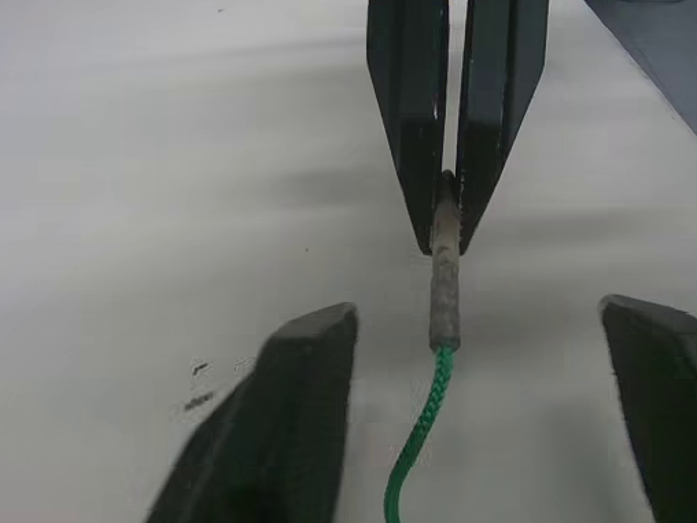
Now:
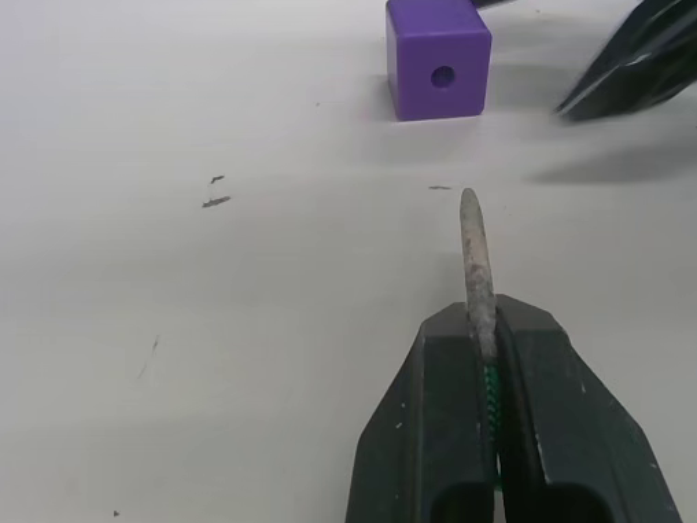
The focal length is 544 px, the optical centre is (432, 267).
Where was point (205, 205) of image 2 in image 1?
[187, 407]
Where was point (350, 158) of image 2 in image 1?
hidden
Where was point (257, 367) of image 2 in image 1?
out of view
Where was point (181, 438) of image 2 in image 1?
out of view
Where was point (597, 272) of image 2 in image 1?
hidden
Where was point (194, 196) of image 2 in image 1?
[175, 395]
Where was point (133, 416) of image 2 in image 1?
out of view
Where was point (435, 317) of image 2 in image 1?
on the gripper
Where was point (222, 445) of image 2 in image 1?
out of view
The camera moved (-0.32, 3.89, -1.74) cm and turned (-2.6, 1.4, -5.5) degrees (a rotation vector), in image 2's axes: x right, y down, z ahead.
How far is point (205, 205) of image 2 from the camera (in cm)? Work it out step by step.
In image 1: (187, 407)
Lens distortion: small
With the camera's turn undone = (187, 407) rotated by (2.6, -1.4, 5.5) degrees = (162, 358)
Shift in y = 358 - 205 = 153 px
Pixels from centre = 358 - 267 = 91 px
Depth = (focal length · move down - pixels from centre · move ahead) / shift = (544 · 3.89 - 91 · (-1.74)) / 153 = (2116.16 - (-158.34)) / 153 = 2274.5 / 153 = 14.9 cm
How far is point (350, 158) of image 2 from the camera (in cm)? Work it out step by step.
In image 1: hidden, so can't triangulate
Depth by eye ≈ 16.4 cm
